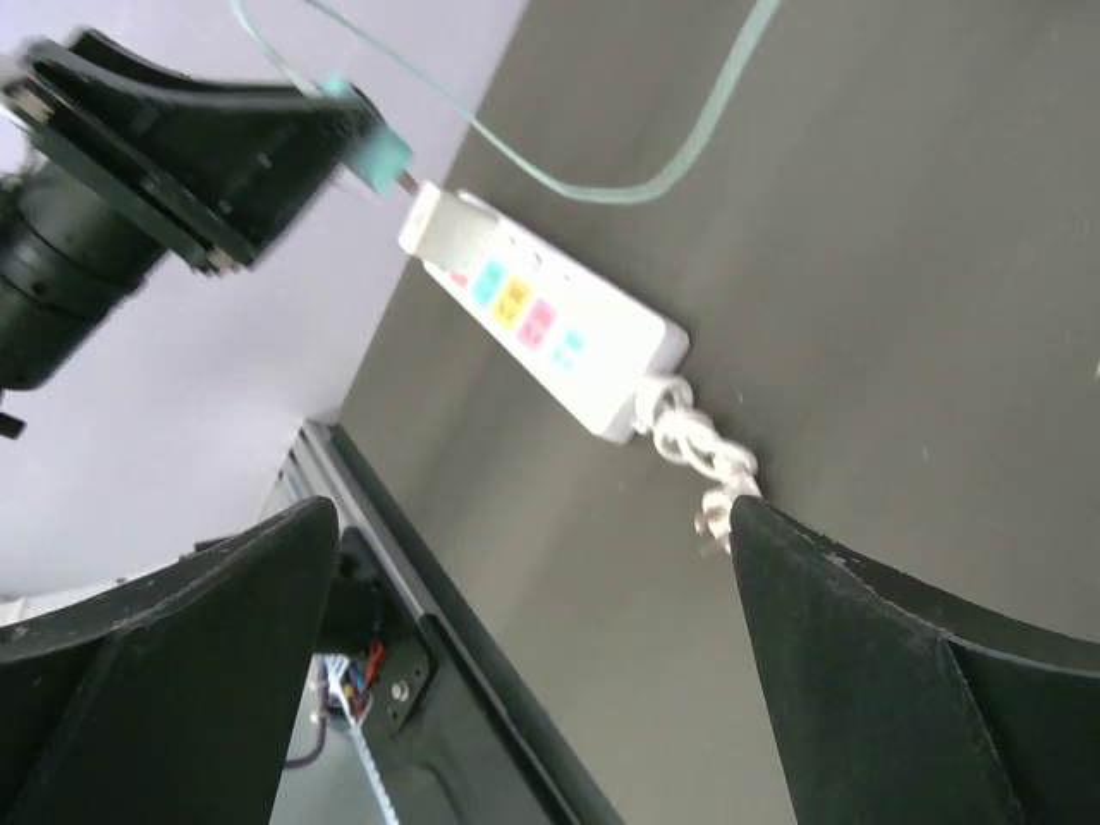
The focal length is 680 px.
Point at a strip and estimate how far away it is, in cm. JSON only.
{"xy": [550, 344], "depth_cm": 45.1}
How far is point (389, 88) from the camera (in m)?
0.693
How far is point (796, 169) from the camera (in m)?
0.378
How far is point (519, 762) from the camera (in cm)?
41.9
